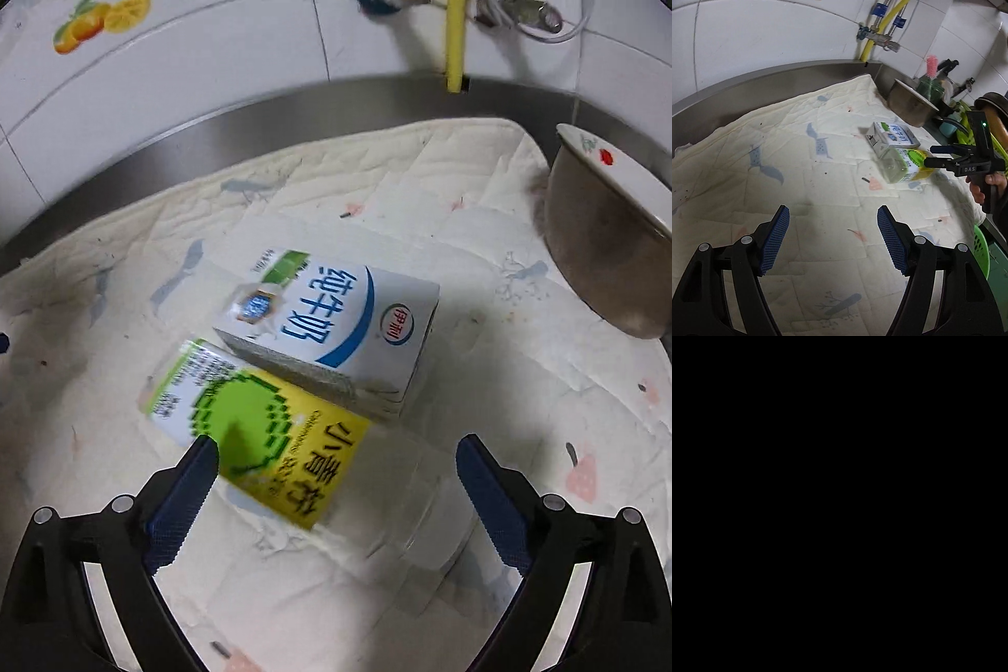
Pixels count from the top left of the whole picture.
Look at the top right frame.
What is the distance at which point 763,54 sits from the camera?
0.513ft

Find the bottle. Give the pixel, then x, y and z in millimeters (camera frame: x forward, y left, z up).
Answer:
(904, 168), at (246, -106, -1)

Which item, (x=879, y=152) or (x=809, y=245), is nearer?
(x=809, y=245)

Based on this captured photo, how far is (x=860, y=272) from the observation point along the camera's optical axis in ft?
0.54

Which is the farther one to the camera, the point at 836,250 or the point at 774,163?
the point at 774,163

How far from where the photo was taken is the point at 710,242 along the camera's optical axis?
120 millimetres

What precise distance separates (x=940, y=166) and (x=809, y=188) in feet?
0.72

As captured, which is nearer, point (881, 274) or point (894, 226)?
point (894, 226)

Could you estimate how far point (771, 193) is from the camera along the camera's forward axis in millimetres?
190

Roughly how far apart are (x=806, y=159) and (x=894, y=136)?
17.5 cm

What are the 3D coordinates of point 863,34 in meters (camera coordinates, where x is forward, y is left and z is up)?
(0.297, -0.063, 0.340)

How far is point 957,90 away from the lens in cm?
59.0

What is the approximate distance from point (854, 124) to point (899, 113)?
21.0 centimetres

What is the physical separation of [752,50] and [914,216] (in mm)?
351

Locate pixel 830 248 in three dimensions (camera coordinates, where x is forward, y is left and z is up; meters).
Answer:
(0.174, 0.011, -0.096)

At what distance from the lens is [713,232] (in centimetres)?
12.8

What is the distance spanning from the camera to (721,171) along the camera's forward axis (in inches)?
6.34

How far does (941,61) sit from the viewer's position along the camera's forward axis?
0.55 meters

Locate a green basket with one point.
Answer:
(982, 251)

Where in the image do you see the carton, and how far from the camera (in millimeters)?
[894, 137], 296 millimeters
